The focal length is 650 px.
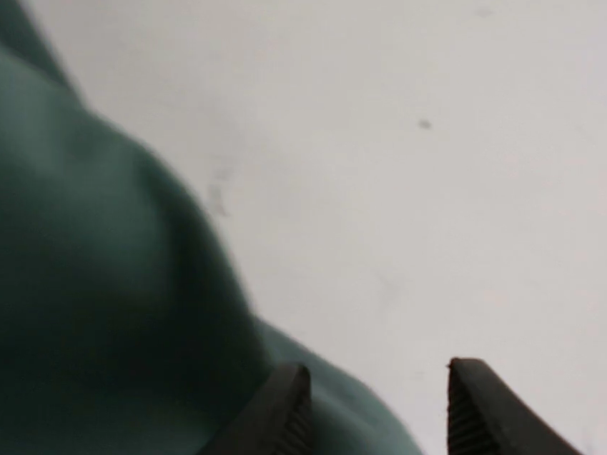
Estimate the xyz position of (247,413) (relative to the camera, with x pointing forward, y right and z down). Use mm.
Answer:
(95, -8, 27)

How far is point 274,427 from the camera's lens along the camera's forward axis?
0.089 metres

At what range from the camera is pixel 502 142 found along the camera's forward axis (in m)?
0.222

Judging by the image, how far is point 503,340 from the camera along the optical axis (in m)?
0.207

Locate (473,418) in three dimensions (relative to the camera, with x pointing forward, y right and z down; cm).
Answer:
(9.4, 2.5, 2.8)

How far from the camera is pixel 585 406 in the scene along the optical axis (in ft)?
0.698

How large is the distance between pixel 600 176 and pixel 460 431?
17.0 cm

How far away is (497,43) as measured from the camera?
0.757ft

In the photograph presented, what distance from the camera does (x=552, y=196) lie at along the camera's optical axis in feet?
0.742

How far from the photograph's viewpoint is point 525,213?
0.219 meters

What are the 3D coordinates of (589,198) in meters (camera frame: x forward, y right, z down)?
(0.234, 0.106, -0.011)

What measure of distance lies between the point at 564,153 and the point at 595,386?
3.32 inches

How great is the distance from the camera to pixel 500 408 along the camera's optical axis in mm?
91

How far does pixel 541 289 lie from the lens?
216 millimetres

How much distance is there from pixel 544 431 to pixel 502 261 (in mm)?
133

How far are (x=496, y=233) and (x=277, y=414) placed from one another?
0.141 m

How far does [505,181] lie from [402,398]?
0.083m

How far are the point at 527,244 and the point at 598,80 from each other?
8.2 centimetres
